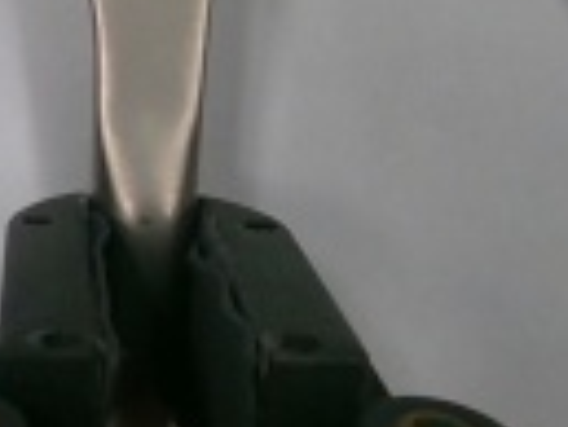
Q: does the spot at (358, 424) sit further than 20 centimetres away from the lens
Return a boolean.
A: false
Q: does the spot at (473, 385) sit further than 6.3 centimetres away from the lens
Return a boolean.
A: true
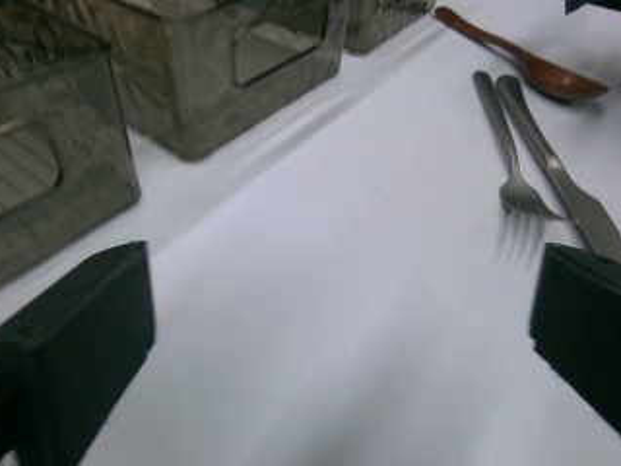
Q: does the spot at (305, 150) sit further than 10 centimetres away from the lens
Return a boolean.
A: true
Q: does the spot at (519, 253) sit further than 15 centimetres away from the lens
Return a boolean.
A: true
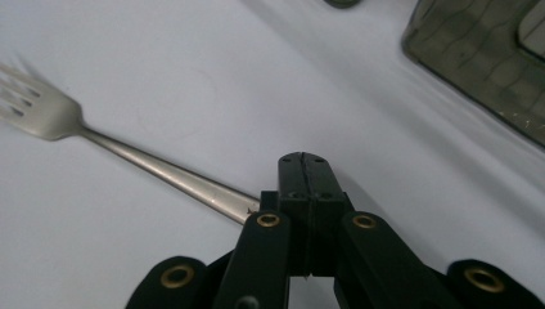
Q: does the spot at (337, 202) sit further than 4 centimetres away from the lens
Return a boolean.
A: true
Q: does the spot at (343, 93) sit further than 20 centimetres away from the lens
Return a boolean.
A: false
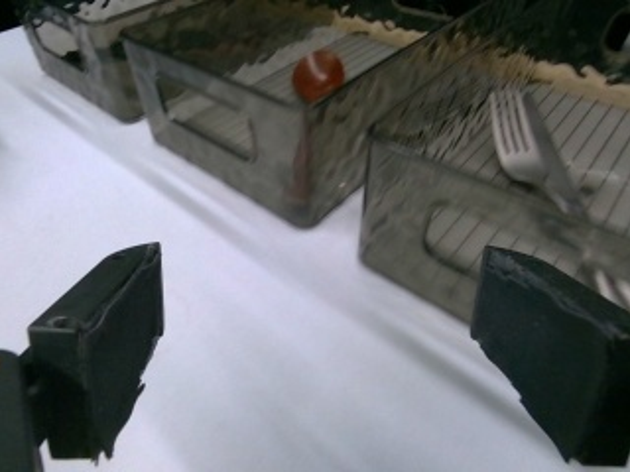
Q: does the spot at (280, 284) sit further than 42 centimetres away from the lens
Return a boolean.
A: false
Q: does the spot at (530, 97) sit further than 58 centimetres away from the lens
Return a boolean.
A: false
